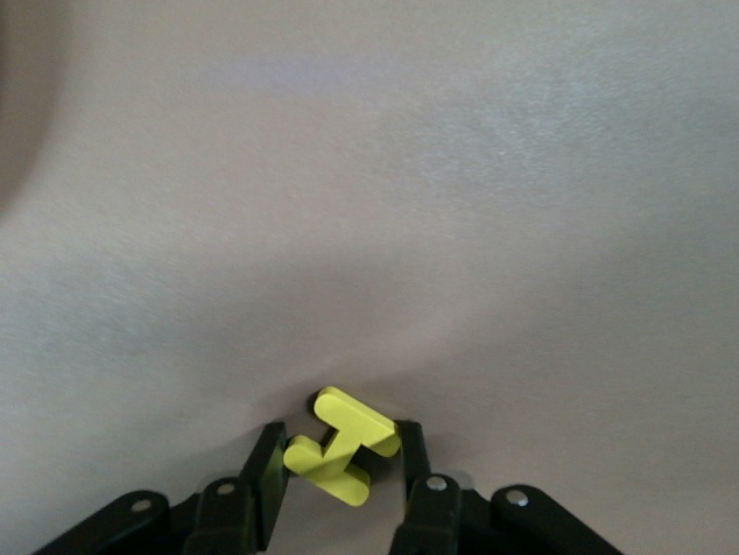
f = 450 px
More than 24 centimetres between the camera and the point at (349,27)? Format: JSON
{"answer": false}
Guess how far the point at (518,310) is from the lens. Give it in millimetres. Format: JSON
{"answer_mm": 154}
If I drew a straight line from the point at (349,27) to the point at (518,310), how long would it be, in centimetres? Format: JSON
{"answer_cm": 10.8}
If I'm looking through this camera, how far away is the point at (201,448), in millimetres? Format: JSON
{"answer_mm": 155}
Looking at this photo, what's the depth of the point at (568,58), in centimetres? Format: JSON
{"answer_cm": 14.5}
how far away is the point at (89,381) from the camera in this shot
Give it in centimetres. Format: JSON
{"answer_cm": 15.2}
